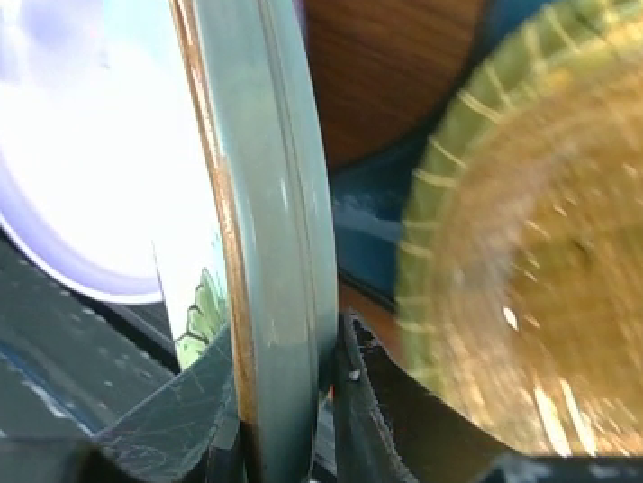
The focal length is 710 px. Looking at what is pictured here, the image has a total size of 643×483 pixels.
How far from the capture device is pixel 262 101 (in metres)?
0.097

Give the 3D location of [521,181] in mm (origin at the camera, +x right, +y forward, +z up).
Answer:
(52, 185, 16)

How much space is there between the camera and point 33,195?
334 mm

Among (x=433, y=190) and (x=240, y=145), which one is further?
(x=433, y=190)

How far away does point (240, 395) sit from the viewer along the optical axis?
3.70 inches

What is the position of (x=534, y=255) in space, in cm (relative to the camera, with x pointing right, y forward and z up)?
(5.6, 19.0, -0.4)

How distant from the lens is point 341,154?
0.260 m

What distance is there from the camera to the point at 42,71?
0.328 metres

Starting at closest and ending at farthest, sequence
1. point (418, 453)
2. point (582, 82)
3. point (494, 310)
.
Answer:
point (418, 453)
point (582, 82)
point (494, 310)

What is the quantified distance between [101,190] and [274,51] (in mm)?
240

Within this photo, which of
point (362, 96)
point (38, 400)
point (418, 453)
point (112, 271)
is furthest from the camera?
point (38, 400)

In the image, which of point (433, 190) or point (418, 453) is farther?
point (433, 190)

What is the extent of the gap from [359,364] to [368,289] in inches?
4.43

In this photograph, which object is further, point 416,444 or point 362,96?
point 362,96

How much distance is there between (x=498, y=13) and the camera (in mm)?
183

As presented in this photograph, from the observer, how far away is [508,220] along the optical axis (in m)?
0.188

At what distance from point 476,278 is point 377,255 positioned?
36 millimetres

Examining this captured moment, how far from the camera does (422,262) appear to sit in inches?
7.91

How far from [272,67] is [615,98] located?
10.4cm

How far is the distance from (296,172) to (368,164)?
11.2cm

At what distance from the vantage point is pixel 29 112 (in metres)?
0.333

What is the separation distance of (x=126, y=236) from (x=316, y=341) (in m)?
0.225

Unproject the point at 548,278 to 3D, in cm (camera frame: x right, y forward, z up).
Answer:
(6.0, 18.9, -1.0)
